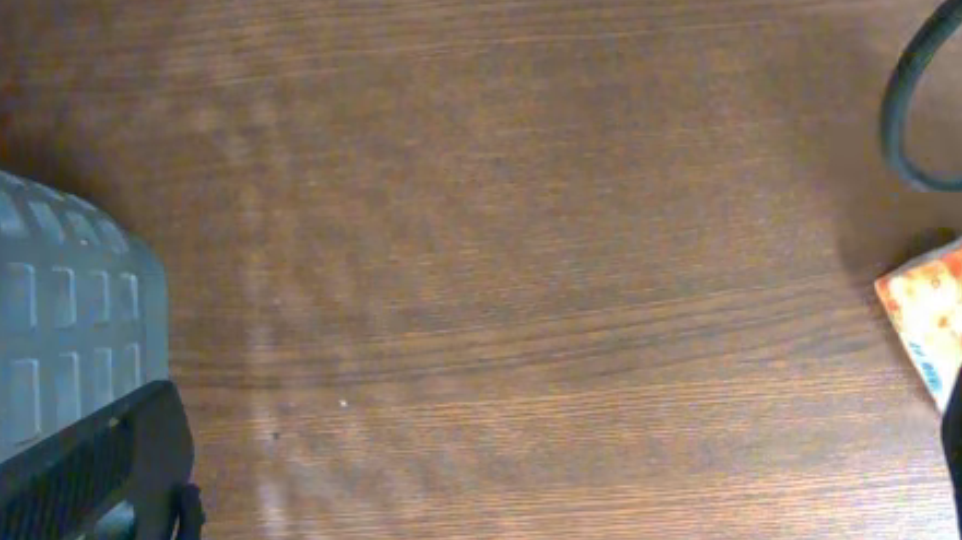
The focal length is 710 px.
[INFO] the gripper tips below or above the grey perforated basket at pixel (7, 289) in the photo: Below
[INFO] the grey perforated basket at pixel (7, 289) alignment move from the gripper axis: Left by 18.5 centimeters, down by 7.1 centimeters
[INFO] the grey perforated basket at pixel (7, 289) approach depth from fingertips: 12.6 centimeters
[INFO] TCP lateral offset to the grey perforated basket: Left by 18.5 centimeters
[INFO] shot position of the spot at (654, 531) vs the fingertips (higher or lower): Lower
